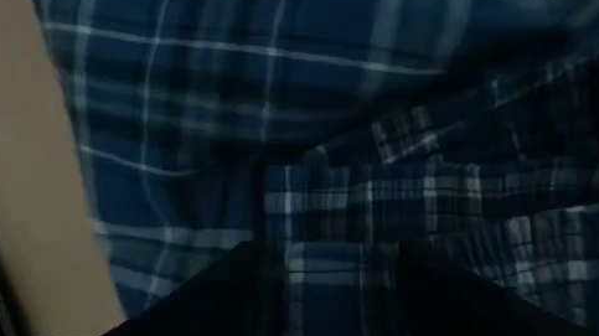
is the point at 504,184 further away than 5 centimetres from cam
yes
Between the point at 375,99 and the point at 292,233, how far is it?
approximately 4.4 centimetres
Distance, the point at 20,291 to the point at 282,300?
approximately 12.2 centimetres
From this vantage point, how far off is the point at 109,192?
approximately 12.3 centimetres
What is the direct line distance between the point at 504,184 and the point at 109,192?
approximately 11.9 centimetres
Between the point at 292,233 and the point at 20,291, which is at greater depth?
the point at 20,291
